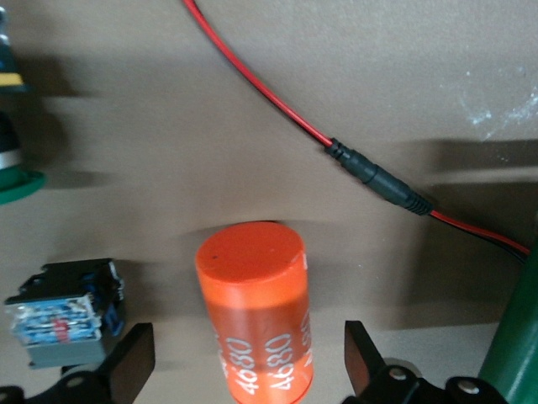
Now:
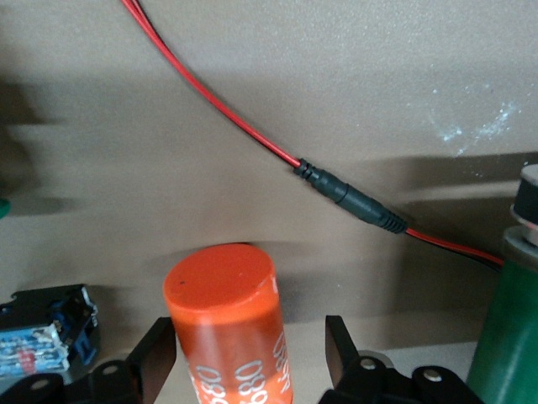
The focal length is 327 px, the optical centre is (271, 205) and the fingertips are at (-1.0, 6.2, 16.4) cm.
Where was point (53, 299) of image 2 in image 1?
[83, 271]
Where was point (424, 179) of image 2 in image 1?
[450, 162]
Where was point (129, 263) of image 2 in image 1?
[157, 238]
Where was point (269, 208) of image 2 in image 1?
[298, 187]
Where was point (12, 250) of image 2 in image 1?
[43, 223]
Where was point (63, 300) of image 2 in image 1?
[94, 273]
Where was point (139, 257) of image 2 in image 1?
[167, 232]
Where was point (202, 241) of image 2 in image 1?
[231, 219]
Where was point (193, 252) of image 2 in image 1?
[223, 229]
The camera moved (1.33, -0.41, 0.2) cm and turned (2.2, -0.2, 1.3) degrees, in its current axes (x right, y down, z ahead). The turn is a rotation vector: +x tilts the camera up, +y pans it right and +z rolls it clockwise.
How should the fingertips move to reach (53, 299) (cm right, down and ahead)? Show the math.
Match in image 1: (83, 271)
Lens distortion: small
Without the rotation = (83, 271) rotated by (-2.2, 0.2, -1.3) degrees = (85, 288)
Disparity in x = 85 - 53 = 32 px
Pixels from centre = 85 - 271 = -186 px
Depth = (focal length * move right - pixels from centre * move ahead) / disparity = (327 * 1.33 - (-186) * 0.2) / 32 = (434.91 - (-37.2)) / 32 = 472.11 / 32 = 14.8 cm
Right of the camera = (x - centre x) * depth / focal length = (53 - 271) * 14.8 / 327 = -9.9 cm
Down from the camera = (y - centre y) * depth / focal length = (299 - 205) * 14.8 / 327 = 4.3 cm
Offset = (right, down, depth) - fingertips = (-9.9, 4.3, 14.8) - (-1.0, 6.2, 16.4) = (-8.9, -1.9, -1.6) cm
Would the fingertips close on that exact spot? no
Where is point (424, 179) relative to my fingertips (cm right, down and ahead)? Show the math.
Match in image 1: (450, 162)
Lens distortion: small
Without the rotation = (450, 162) rotated by (-2.2, 0.2, -1.3) degrees = (450, 171)
Disparity in x = 450 - 424 = 26 px
Pixels from centre = 450 - 271 = 179 px
Depth = (focal length * move right - pixels from centre * move ahead) / disparity = (327 * 1.33 - 179 * 0.2) / 26 = (434.91 - 35.8) / 26 = 399.11 / 26 = 15.4 cm
Right of the camera = (x - centre x) * depth / focal length = (424 - 271) * 15.4 / 327 = 7.2 cm
Down from the camera = (y - centre y) * depth / focal length = (179 - 205) * 15.4 / 327 = -1.2 cm
Offset = (right, down, depth) - fingertips = (7.2, -1.2, 15.4) - (-1.0, 6.2, 16.4) = (8.2, -7.4, -1.0) cm
Would the fingertips close on that exact spot? no
